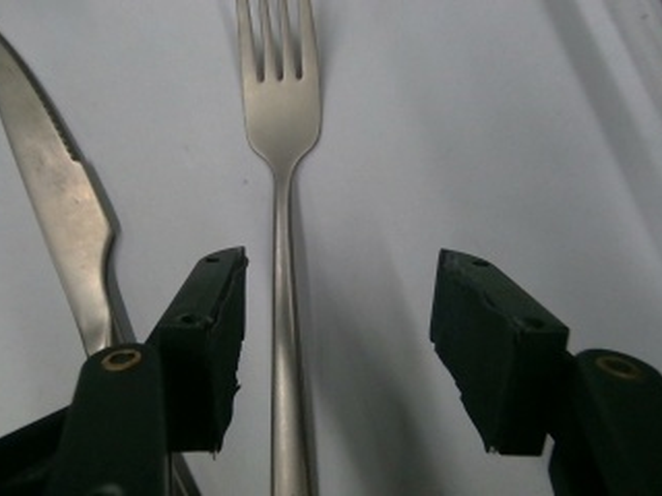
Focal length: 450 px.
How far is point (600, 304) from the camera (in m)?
0.122
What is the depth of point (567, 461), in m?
0.065
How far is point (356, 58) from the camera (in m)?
0.136
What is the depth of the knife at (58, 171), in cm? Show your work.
Physical size ≈ 2.0 cm
Edge pixels: (26, 183), (86, 162)
Apparent size = sqrt((86 - 26)^2 + (183 - 162)^2) = 64 px
Depth = focal length * physical size / apparent size = 450 * 2.0 / 64 = 14.1 cm
